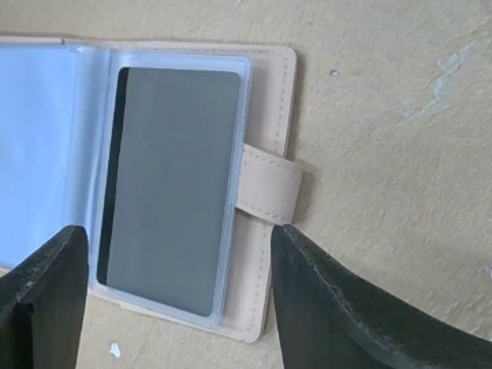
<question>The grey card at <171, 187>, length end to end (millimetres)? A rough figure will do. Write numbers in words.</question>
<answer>Eighty-six millimetres</answer>
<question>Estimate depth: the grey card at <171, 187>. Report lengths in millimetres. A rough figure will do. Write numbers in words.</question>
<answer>Two hundred seventeen millimetres</answer>
